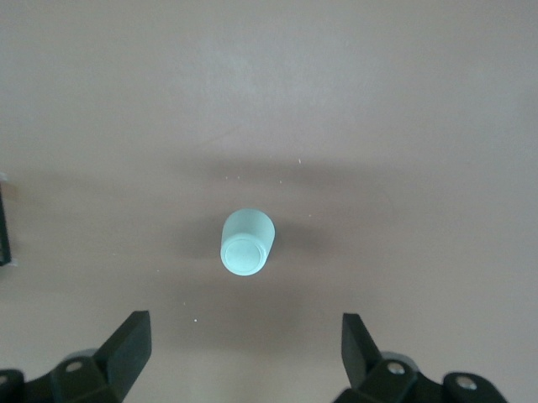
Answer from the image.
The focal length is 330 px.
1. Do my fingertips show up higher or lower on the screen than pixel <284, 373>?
higher
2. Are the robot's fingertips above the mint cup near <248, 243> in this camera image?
no
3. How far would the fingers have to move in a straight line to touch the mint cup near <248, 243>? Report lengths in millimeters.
231
